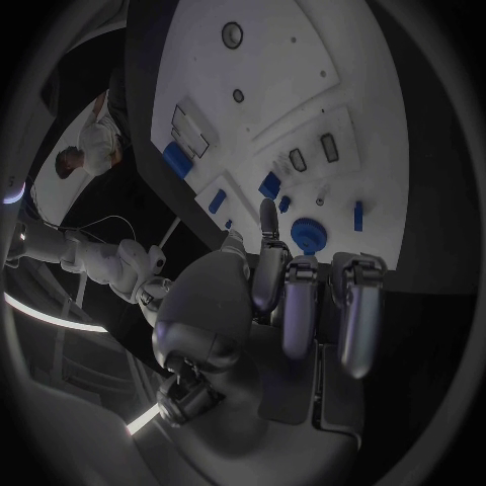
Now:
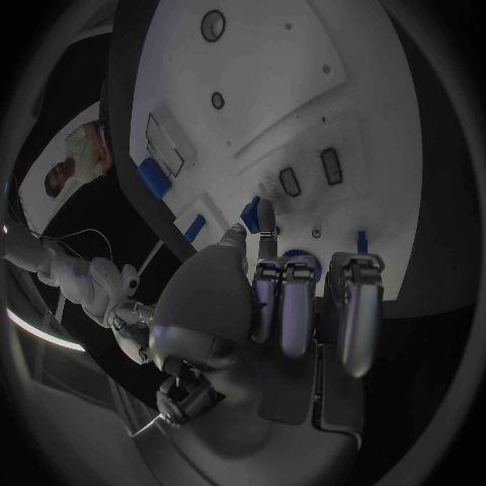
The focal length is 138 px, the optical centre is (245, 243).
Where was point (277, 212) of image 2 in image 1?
[288, 184]
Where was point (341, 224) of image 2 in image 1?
[341, 194]
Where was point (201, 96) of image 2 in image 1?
[224, 92]
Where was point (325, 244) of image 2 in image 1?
[328, 211]
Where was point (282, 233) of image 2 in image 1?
[292, 203]
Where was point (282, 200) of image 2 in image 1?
[292, 175]
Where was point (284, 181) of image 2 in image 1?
[292, 159]
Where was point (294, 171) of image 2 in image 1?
[300, 151]
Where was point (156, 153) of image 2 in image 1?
[181, 138]
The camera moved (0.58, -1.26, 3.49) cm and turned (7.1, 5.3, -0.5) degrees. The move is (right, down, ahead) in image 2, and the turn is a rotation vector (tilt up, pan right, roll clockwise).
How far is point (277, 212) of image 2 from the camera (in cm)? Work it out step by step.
Match in image 1: (288, 184)
Lens distortion: too large to triangulate
Depth ≈ 14.4 cm
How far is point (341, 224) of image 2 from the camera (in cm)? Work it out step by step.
Match in image 1: (341, 194)
Lens distortion: too large to triangulate
Depth ≈ 11.8 cm
